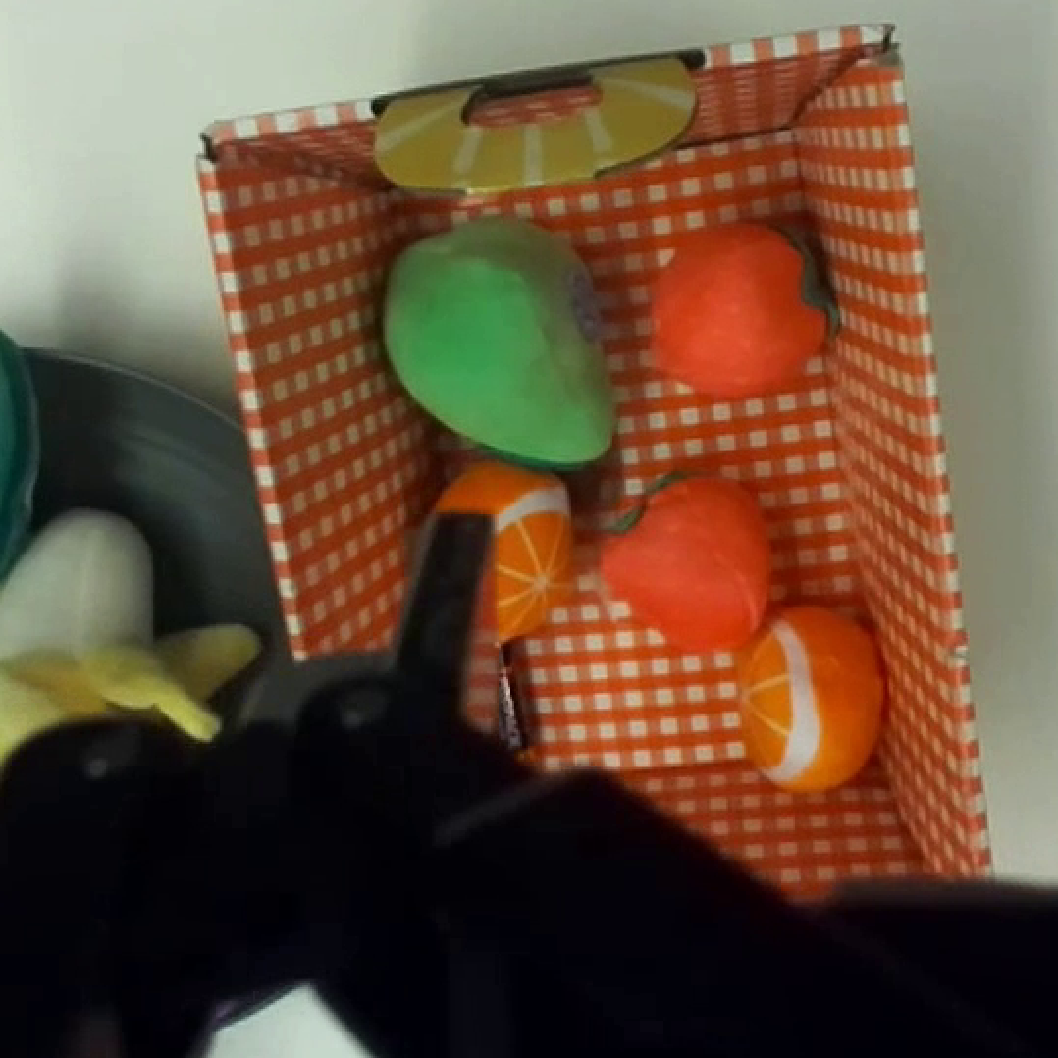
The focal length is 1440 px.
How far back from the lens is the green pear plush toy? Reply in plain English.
In this image, the depth of the green pear plush toy is roughly 0.409 m.
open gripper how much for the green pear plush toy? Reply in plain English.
The span of the green pear plush toy from edge to edge is 0.063 m.
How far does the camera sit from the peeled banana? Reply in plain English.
Relative to the camera, the peeled banana sits at a depth of 0.455 m.
